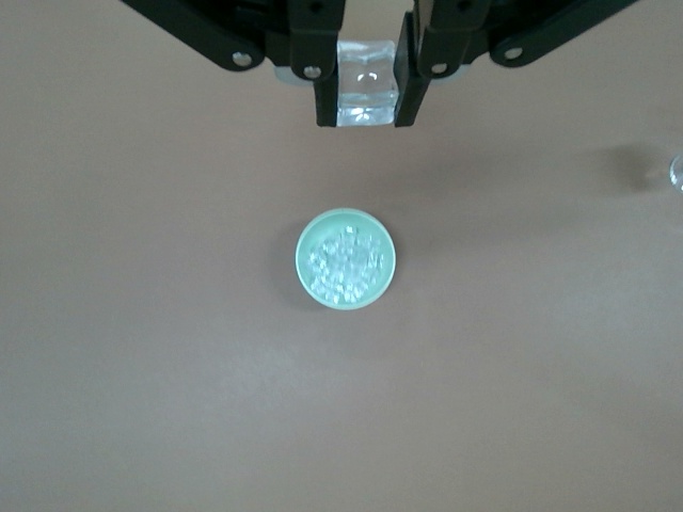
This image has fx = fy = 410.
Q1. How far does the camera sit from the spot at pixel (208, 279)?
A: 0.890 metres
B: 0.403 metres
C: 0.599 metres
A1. C

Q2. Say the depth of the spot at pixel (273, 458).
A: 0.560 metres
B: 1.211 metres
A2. A

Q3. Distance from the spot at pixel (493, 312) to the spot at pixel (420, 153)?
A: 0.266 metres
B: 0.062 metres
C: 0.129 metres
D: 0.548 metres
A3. A

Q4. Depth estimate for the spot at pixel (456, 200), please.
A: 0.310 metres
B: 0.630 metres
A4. B

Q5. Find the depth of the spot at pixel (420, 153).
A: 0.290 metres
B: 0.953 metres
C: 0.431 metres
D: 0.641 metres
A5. D

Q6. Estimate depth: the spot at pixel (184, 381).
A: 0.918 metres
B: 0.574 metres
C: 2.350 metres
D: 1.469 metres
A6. B

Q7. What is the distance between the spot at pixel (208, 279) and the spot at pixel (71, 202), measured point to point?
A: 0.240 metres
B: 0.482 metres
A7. A

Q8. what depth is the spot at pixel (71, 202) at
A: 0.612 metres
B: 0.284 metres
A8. A

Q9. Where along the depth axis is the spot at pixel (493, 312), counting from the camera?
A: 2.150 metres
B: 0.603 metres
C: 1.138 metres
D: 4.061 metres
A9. B

